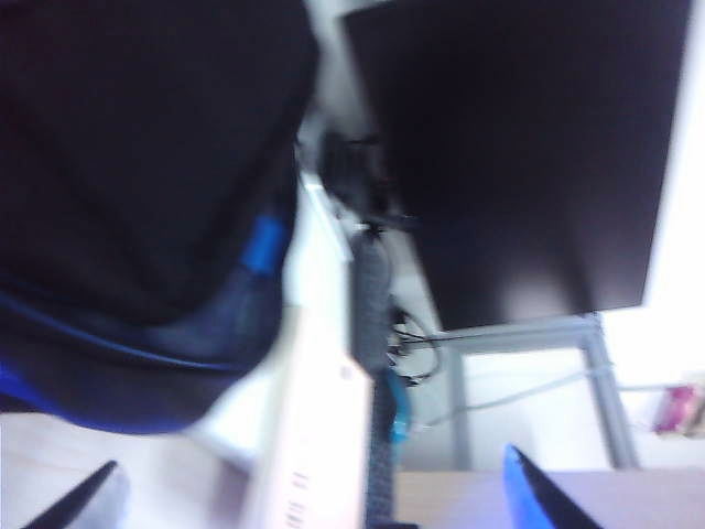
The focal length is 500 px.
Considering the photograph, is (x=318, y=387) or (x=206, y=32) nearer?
(x=206, y=32)

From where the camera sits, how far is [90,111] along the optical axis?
0.613 feet

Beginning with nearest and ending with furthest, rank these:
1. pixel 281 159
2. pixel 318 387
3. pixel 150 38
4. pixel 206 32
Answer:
pixel 150 38 < pixel 206 32 < pixel 281 159 < pixel 318 387

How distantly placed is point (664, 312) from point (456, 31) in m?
0.820

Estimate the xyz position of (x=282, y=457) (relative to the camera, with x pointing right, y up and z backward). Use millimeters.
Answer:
(-61, -148, -386)

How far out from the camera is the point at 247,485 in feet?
1.540

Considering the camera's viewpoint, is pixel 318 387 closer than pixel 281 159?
No

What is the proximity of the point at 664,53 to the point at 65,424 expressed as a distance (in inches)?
23.00

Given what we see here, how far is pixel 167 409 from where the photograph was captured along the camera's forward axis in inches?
7.91

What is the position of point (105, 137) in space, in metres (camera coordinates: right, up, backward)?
(-0.097, 0.048, -0.190)

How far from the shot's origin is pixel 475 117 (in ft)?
1.811

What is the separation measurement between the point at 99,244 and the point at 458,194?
51.5cm

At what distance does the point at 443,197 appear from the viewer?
641 mm

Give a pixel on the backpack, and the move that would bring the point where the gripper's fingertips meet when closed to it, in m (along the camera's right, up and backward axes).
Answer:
(143, 187), offset (-0.079, 0.069, -0.109)

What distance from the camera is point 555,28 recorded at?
0.478 metres

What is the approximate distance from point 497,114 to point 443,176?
10.0 cm

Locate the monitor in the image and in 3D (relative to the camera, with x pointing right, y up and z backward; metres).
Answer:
(518,154), at (0.182, 0.129, -0.584)

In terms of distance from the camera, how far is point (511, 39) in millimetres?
488

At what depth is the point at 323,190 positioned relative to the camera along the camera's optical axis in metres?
0.614
